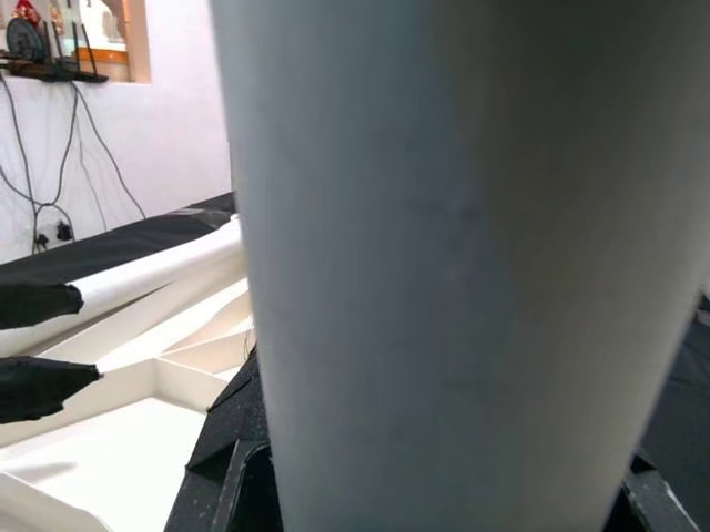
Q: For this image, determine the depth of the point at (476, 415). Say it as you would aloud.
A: Five centimetres.
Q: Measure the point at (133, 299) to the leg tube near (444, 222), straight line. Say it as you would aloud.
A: Forty-five centimetres.
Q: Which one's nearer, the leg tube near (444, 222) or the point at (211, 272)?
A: The leg tube near (444, 222).
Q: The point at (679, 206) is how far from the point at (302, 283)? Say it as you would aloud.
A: Four centimetres.
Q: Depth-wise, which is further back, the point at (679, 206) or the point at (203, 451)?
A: The point at (203, 451).
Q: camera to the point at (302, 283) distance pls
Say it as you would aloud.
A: Five centimetres.
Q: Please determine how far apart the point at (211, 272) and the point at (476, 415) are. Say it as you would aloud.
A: Fifty centimetres.
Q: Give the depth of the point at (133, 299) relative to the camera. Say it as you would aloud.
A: Forty-three centimetres.
